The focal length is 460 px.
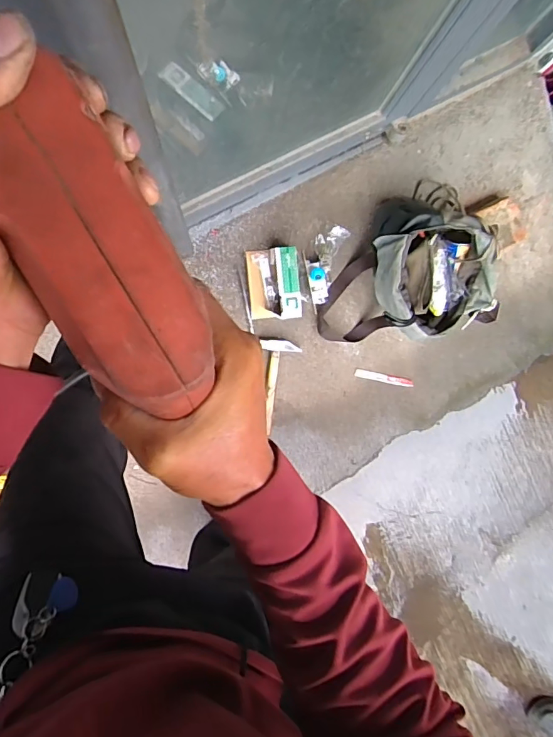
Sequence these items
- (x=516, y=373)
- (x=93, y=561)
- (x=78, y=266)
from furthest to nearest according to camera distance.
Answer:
(x=516, y=373)
(x=93, y=561)
(x=78, y=266)

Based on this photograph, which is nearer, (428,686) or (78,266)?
(78,266)

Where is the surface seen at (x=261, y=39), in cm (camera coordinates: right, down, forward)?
(-3.0, -66.4, 93.1)

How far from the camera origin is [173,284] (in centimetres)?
17.9

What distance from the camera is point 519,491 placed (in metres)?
1.168

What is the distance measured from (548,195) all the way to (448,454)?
65.6 cm

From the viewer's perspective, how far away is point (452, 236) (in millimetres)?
934

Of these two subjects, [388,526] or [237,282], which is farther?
[388,526]

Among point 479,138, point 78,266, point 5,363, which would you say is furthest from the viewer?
point 479,138

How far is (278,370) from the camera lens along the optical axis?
1125 mm

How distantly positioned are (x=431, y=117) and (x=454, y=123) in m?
0.052

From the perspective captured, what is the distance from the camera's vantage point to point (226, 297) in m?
1.085

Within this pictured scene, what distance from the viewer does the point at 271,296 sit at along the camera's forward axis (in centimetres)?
107.9

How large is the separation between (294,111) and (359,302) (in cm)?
49.0

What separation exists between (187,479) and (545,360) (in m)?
1.137

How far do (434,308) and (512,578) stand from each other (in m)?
0.734

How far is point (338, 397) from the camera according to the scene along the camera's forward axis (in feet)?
3.917

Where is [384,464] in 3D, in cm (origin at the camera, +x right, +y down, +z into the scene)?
(29.1, 25.9, 124.8)

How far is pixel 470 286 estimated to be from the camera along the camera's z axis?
97.0 centimetres

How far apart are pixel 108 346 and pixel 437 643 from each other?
4.346ft

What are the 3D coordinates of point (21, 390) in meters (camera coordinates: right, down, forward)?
(-0.122, 0.011, 0.221)

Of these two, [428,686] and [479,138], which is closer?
[428,686]

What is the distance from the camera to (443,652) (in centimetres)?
117.3
